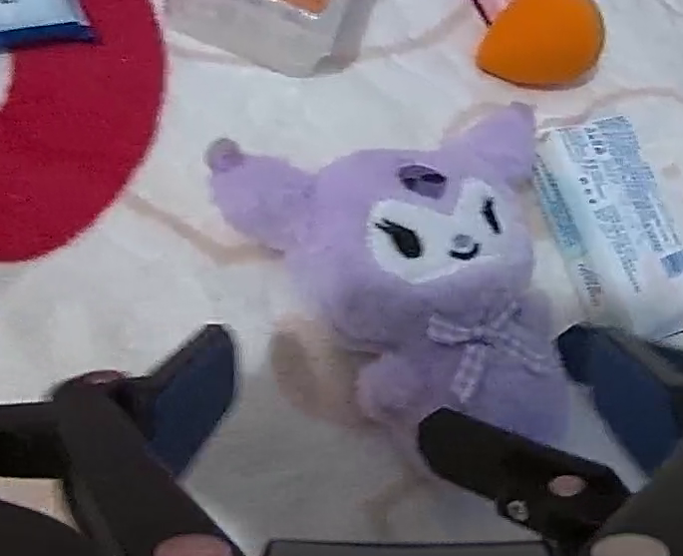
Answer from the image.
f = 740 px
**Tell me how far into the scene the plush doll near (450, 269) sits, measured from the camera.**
Roughly 19.7 centimetres.

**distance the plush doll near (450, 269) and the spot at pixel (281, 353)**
Roughly 5.2 centimetres.

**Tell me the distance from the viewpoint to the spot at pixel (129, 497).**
Roughly 7.5 centimetres.

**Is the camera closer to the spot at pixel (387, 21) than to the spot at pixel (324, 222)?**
Nope.

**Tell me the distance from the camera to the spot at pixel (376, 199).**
Roughly 19.9 centimetres.

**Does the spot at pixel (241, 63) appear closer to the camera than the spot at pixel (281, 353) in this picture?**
Nope.

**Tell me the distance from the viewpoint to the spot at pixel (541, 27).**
Roughly 26.5 centimetres.

